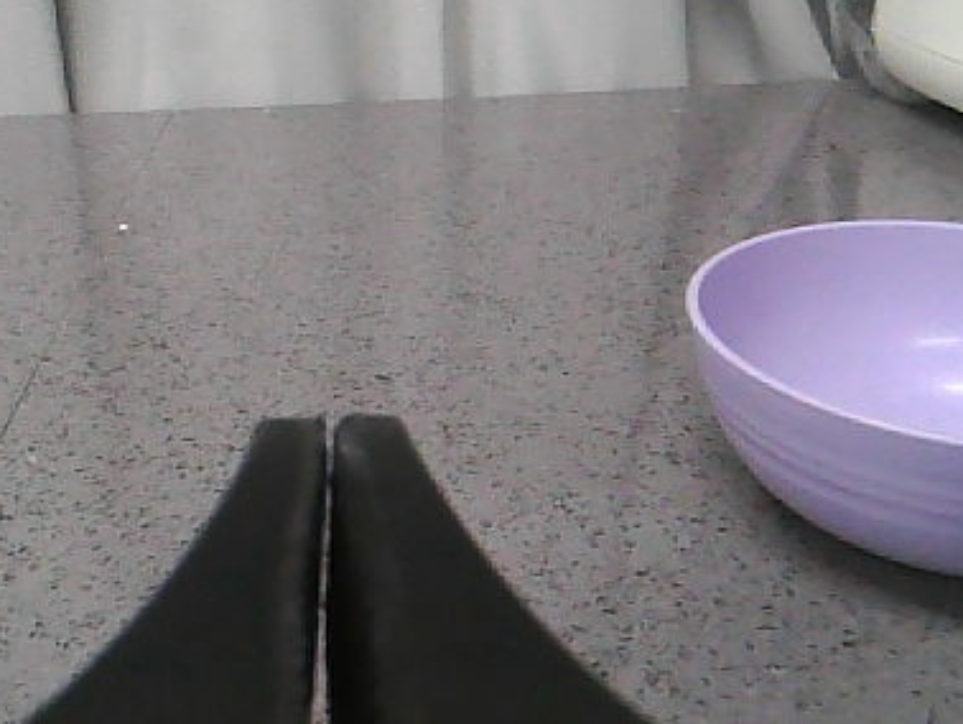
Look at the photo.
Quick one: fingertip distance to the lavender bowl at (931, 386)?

Close to 30.1 cm.

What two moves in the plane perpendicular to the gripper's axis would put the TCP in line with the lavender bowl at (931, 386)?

Shift 17.6 cm to the right and 11.2 cm down.

